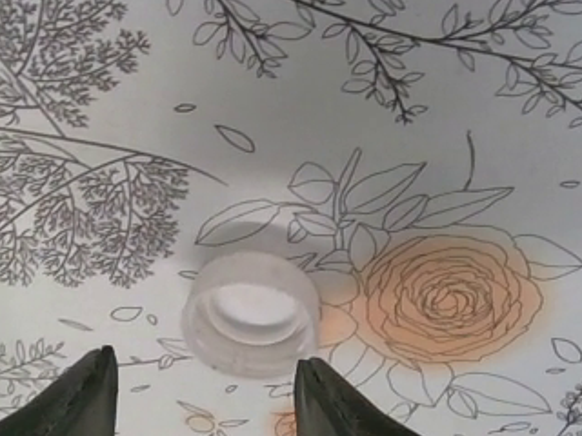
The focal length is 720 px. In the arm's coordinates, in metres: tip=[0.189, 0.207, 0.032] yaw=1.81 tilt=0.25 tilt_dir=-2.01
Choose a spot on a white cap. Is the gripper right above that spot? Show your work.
White cap: at (250, 313)
Going straight down, the gripper lands at: (224, 297)
Error right in the image ≈ 0.006 m
Error up in the image ≈ -0.005 m
Image right, in the arm's axes = (cos(yaw), sin(yaw)) = (cos(1.81), sin(1.81)) = (-0.237, 0.972)
Image up, in the arm's axes = (-sin(yaw), cos(yaw)) = (-0.972, -0.237)
Move = error right · image right + error up · image up = 0.006 · (-0.237, 0.972) + (-0.005) · (-0.972, -0.237) = (0.003, 0.007) m
Target = tip + move = (0.189, 0.207) + (0.003, 0.007) = (0.192, 0.214) m
Length of the move = √(0.003² + 0.007²) = 0.008 m
Lined up (within 0.02 m)? 0.008 < 0.02, so yes
